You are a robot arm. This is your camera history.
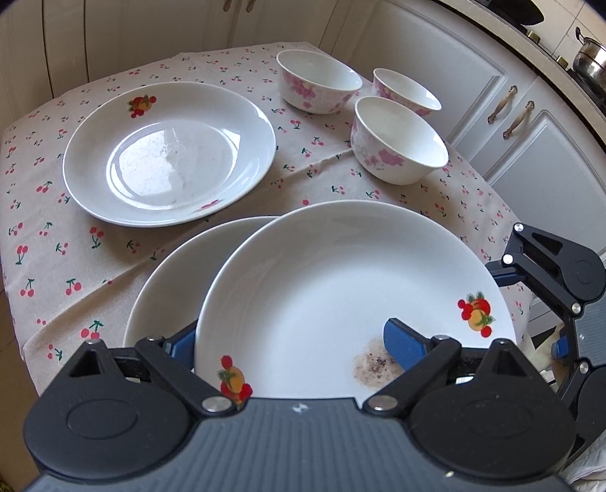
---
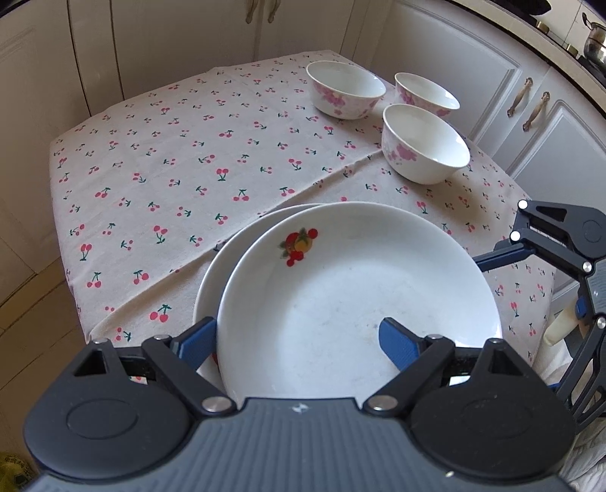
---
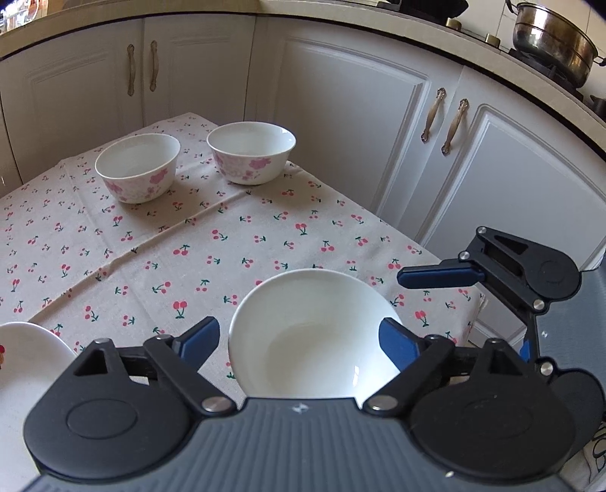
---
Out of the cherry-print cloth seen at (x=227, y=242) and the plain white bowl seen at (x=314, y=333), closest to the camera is the plain white bowl.
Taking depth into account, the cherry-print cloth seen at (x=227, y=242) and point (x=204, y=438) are 24.0 centimetres apart.
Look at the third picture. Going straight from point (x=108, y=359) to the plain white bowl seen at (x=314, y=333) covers 11.3 centimetres.
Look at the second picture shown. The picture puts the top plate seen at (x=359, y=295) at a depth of 17.7 centimetres.
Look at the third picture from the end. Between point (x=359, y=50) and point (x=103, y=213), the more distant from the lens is point (x=359, y=50).
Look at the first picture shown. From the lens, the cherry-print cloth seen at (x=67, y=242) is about 15.8 centimetres away.
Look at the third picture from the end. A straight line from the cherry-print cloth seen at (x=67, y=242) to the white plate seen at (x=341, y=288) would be 20.1 centimetres long.
